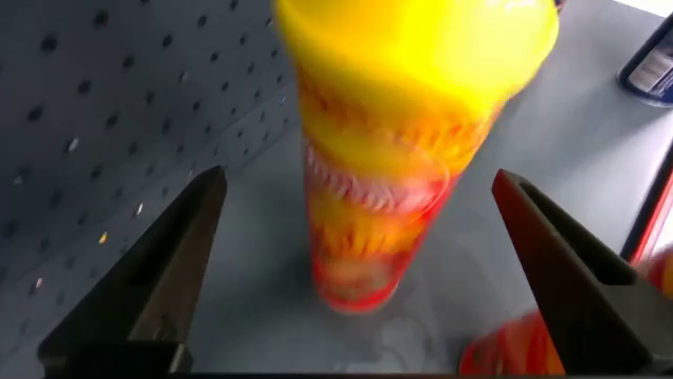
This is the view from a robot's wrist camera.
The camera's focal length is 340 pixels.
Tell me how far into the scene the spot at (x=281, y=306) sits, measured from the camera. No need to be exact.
25 centimeters or so.

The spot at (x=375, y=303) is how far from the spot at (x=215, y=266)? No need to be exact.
Looks like 13 centimeters.

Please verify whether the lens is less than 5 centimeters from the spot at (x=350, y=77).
no

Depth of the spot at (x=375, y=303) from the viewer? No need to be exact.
Maybe 23 centimeters.

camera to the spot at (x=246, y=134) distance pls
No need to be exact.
Approximately 30 centimeters.

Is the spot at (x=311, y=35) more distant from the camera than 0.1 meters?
no

